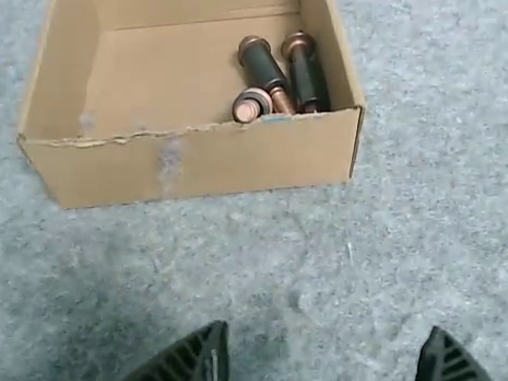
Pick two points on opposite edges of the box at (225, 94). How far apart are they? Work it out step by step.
Actual size ~ 15.0 cm
Edge pixels: (26, 94), (363, 94)
Apparent size = 363 - 26 = 337 px
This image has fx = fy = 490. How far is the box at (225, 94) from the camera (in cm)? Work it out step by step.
Depth = focal length * actual size / apparent size = 490 * 15.0 / 337 = 21.8 cm
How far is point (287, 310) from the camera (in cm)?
21.5
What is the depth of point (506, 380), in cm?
19.5
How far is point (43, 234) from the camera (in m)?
0.24
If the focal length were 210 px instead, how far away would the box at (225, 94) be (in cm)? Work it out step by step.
Depth = focal length * actual size / apparent size = 210 * 15.0 / 337 = 9.3 cm
